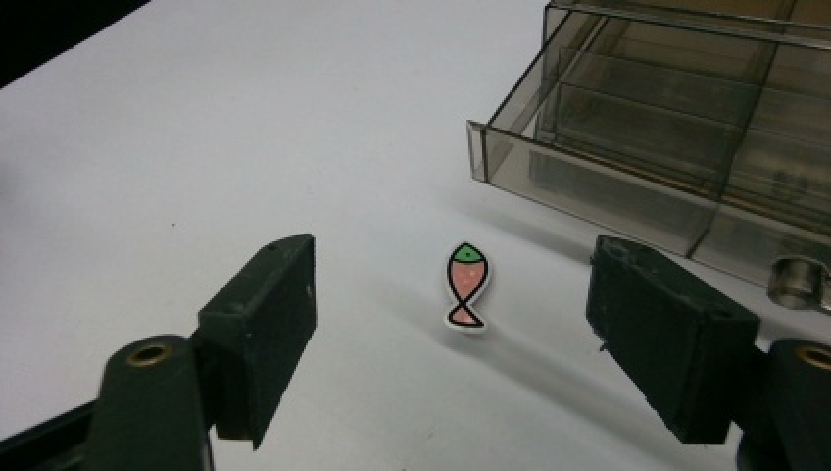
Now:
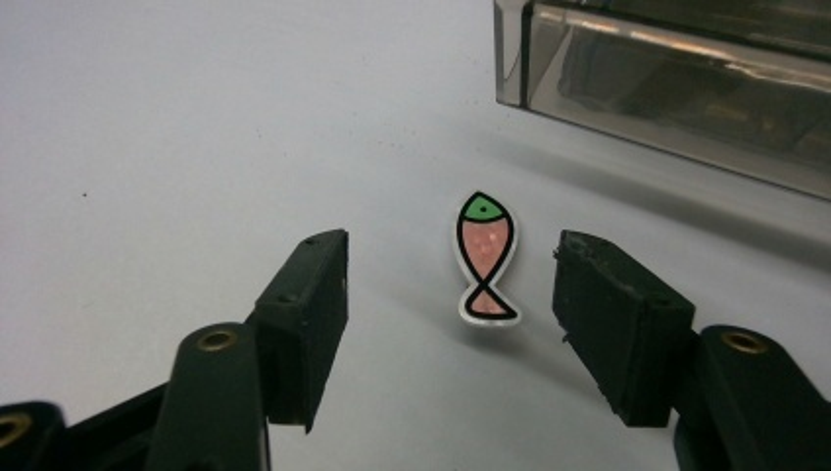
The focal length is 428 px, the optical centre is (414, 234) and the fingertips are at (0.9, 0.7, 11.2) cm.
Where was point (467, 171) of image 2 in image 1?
[459, 228]
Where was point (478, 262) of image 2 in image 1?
[460, 289]
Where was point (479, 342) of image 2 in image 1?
[455, 344]
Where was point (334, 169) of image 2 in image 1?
[362, 219]
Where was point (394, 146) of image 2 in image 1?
[408, 207]
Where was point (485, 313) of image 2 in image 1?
[462, 322]
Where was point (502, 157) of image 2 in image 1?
[485, 220]
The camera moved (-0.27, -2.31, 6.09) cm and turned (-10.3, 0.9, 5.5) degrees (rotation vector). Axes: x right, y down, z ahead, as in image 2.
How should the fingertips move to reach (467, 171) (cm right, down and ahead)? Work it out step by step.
Match in image 1: (459, 228)
Lens distortion: small
Corrected for the turn = (459, 228) rotated by (10.3, -0.9, -5.5) degrees = (448, 146)
Disparity in y = 146 - 171 = -25 px
Pixels from centre = 146 - 234 = -88 px
Depth = (focal length * move down - pixels from centre * move ahead) / disparity = (428 * (-2.31) - (-88) * 6.09) / (-25) = (-988.68 - (-535.92)) / (-25) = -452.76 / (-25) = 18.1 cm
Right of the camera = (x - centre x) * depth / focal length = (467 - 414) * 18.1 / 428 = 2.2 cm
Down from the camera = (y - centre y) * depth / focal length = (171 - 234) * 18.1 / 428 = -2.7 cm
From the fingertips = (right, down, depth) - fingertips = (2.2, -2.7, 18.1) - (0.9, 0.7, 11.2) = (1.3, -3.4, 6.9) cm
Would closing now pinch that exact spot? no
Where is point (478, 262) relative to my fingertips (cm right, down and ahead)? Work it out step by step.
Match in image 1: (460, 289)
Lens distortion: small
Corrected for the turn = (460, 289) rotated by (10.3, -0.9, -5.5) degrees = (454, 208)
Disparity in y = 208 - 262 = -54 px
Pixels from centre = 208 - 234 = -26 px
Depth = (focal length * move down - pixels from centre * move ahead) / disparity = (428 * (-2.31) - (-26) * 6.09) / (-54) = (-988.68 - (-158.34)) / (-54) = -830.34 / (-54) = 15.4 cm
Right of the camera = (x - centre x) * depth / focal length = (478 - 414) * 15.4 / 428 = 2.3 cm
Down from the camera = (y - centre y) * depth / focal length = (262 - 234) * 15.4 / 428 = 1.0 cm
From the fingertips = (right, down, depth) - fingertips = (2.3, 1.0, 15.4) - (0.9, 0.7, 11.2) = (1.4, 0.3, 4.2) cm
Would closing now pinch that exact spot? no
